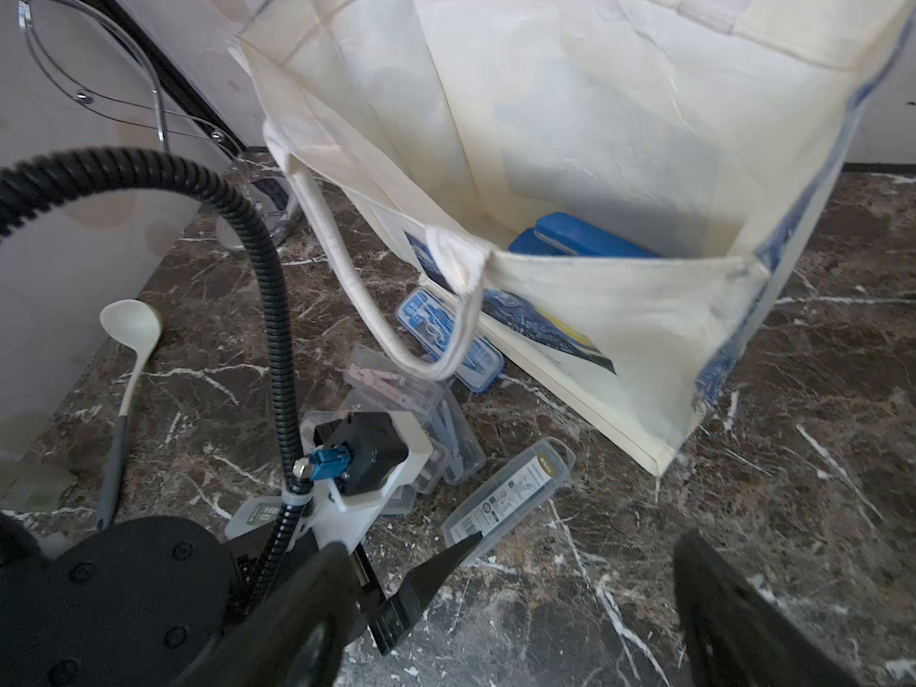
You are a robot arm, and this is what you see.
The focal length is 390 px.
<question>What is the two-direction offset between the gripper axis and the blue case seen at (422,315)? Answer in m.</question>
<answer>Shift 0.113 m left and 0.105 m down.</answer>
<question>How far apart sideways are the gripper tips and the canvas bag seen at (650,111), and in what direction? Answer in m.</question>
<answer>Estimate: 0.096 m right.</answer>
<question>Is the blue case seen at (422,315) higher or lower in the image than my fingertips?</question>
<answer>In the image, the blue case seen at (422,315) appears higher than the fingertips.</answer>
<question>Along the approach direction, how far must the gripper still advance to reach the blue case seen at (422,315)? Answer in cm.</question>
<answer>37.4 cm ahead.</answer>
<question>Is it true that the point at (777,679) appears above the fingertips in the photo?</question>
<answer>No.</answer>
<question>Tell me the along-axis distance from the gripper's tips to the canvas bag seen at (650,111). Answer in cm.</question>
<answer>25.0 cm ahead.</answer>
